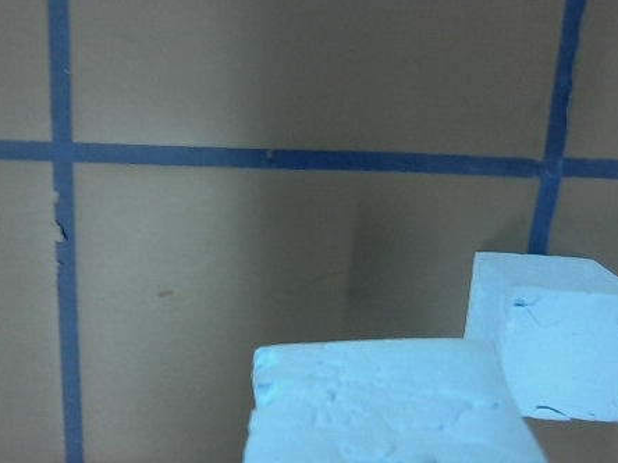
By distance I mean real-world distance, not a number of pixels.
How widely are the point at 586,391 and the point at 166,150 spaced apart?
8.73 inches

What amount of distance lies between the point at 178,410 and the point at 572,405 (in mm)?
199

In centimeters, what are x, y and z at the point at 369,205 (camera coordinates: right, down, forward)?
(3.0, -1.3, 32.1)

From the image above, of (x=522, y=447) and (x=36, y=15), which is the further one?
(x=36, y=15)

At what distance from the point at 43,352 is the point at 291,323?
13.1 centimetres

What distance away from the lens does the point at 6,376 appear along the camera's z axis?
1.138 ft

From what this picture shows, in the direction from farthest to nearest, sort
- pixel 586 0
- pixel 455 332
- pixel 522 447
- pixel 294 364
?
pixel 455 332 → pixel 586 0 → pixel 294 364 → pixel 522 447

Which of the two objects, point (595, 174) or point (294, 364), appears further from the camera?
point (595, 174)

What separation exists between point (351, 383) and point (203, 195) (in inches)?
7.83

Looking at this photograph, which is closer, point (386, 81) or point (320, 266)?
point (386, 81)

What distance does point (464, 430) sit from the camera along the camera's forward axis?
0.12 m

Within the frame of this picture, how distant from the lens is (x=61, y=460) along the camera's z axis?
35.8 centimetres

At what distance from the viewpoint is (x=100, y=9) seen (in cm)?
30.3

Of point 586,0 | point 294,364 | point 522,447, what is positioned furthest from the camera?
point 586,0

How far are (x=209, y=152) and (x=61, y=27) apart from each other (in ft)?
0.29

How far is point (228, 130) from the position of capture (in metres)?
0.31

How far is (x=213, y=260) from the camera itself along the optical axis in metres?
0.33

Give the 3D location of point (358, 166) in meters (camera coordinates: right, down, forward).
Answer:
(0.024, -0.032, 0.317)

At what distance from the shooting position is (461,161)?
315mm

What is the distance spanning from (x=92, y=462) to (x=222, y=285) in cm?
12.6

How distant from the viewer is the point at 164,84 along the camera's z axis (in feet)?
1.02

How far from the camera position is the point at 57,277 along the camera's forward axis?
334 mm

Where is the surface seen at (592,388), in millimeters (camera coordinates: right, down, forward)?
(122, 68, 273)
